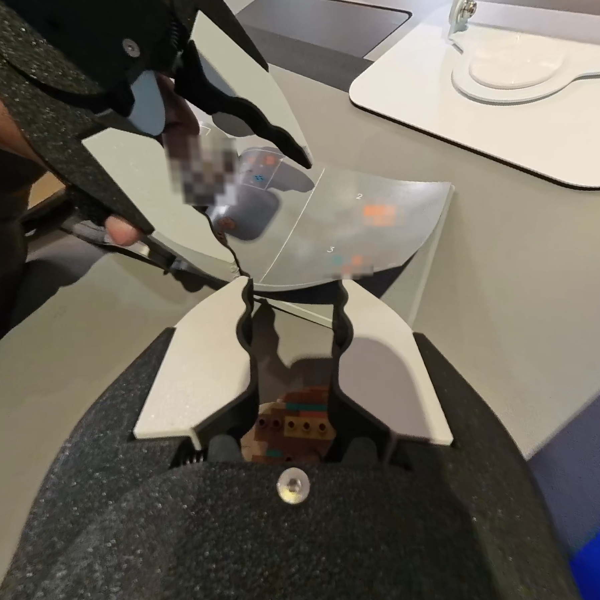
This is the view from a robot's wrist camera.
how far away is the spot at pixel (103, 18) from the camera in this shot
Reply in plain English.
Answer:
The camera is 3.9 in from the spot at pixel (103, 18).
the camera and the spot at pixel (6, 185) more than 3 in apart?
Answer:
yes
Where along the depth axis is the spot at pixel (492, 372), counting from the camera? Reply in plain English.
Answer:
5.8 in or so.
